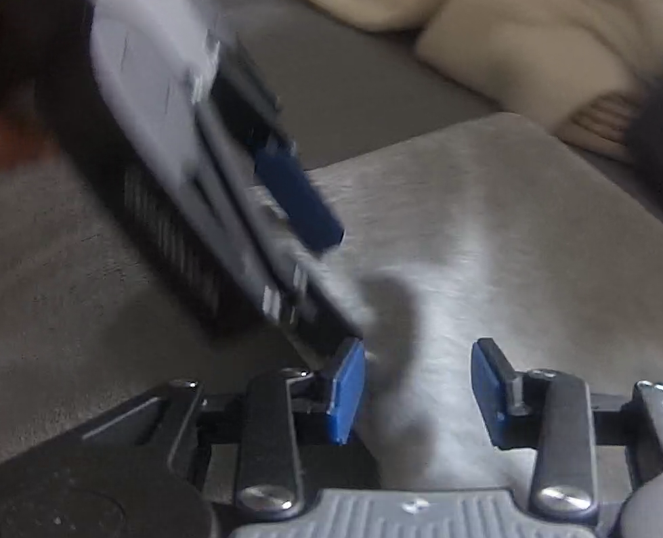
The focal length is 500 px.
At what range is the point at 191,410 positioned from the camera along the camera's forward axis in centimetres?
9.0

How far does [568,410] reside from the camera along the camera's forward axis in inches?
3.23

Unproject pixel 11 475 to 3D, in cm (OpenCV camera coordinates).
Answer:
(-5.2, 3.2, 6.3)

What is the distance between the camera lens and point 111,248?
26.6cm

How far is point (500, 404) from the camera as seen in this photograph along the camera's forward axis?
0.101 m

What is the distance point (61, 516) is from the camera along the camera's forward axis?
0.056m

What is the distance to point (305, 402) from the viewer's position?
104 millimetres

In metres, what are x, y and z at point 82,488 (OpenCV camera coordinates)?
(-0.037, 0.031, 0.062)

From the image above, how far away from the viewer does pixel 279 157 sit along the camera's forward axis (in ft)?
0.687

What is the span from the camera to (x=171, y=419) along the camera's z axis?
0.086 metres

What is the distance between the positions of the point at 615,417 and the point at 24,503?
106mm

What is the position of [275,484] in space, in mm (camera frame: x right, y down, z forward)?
(-9, 31, 68)

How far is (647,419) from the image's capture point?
0.243ft
